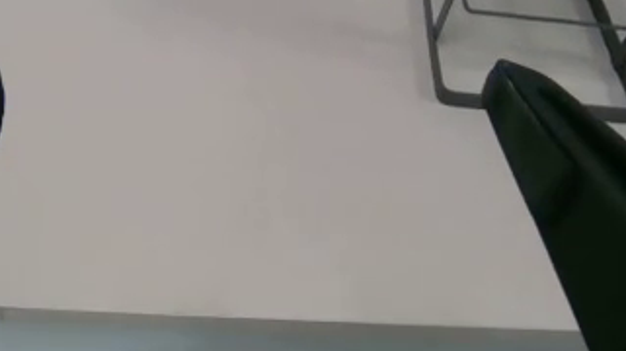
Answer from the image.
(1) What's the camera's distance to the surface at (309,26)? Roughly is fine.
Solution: 16in
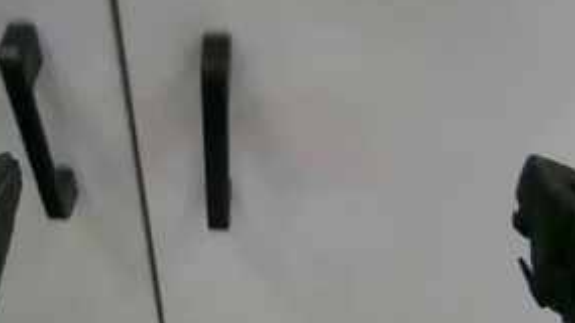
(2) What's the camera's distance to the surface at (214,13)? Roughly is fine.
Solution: 10in
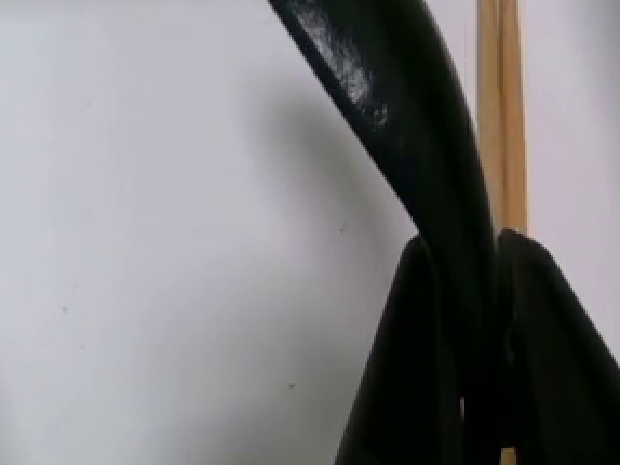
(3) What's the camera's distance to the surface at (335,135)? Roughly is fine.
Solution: 7in
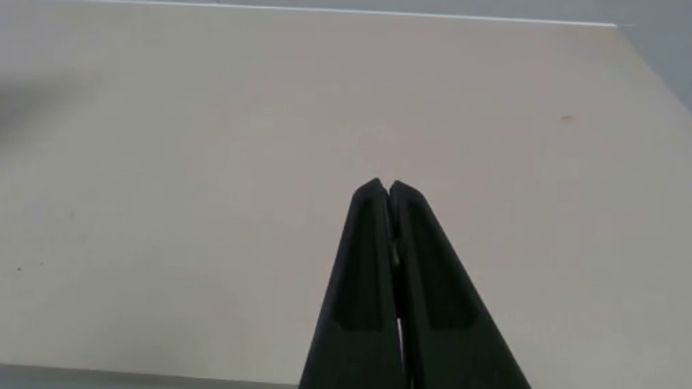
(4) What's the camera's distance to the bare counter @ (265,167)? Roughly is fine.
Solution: 17in
